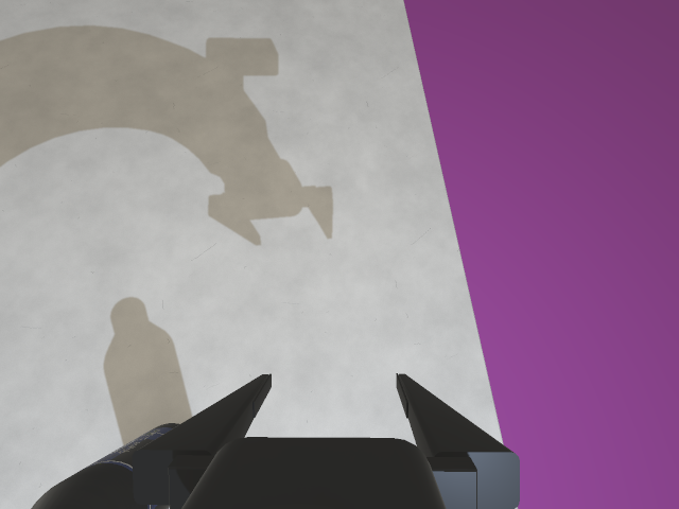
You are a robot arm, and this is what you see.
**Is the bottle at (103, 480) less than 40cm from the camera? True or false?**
true

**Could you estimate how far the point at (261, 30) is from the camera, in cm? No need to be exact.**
roughly 43cm

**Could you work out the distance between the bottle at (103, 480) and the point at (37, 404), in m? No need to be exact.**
roughly 0.18m

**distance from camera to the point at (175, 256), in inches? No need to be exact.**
roughly 13in

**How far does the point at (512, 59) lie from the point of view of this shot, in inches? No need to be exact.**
roughly 71in

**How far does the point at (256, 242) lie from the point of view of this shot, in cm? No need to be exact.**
roughly 34cm

